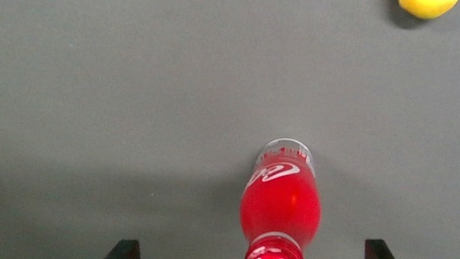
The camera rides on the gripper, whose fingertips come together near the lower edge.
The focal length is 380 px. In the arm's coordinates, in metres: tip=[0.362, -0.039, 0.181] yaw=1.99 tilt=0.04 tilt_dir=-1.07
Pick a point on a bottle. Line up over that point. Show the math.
Bottle: at (278, 219)
Going straight down, the gripper lands at: (261, 189)
Gap right in the image ≈ 0.010 m
Gap up in the image ≈ -0.007 m
Image right, in the arm's axes = (cos(yaw), sin(yaw)) = (cos(1.99), sin(1.99)) = (-0.407, 0.913)
Image up, in the arm's axes = (-sin(yaw), cos(yaw)) = (-0.913, -0.407)
Move = gap right × image right + gap up × image up = 0.010 × (-0.407, 0.913) + (-0.007) × (-0.913, -0.407) = (0.002, 0.012) m
New position = tip + move = (0.362, -0.039) + (0.002, 0.012) = (0.364, -0.027) m
Length of the move = √(0.002² + 0.012²) = 0.012 m
Lined up before moving (within 0.02 m)? 0.012 < 0.02, so yes
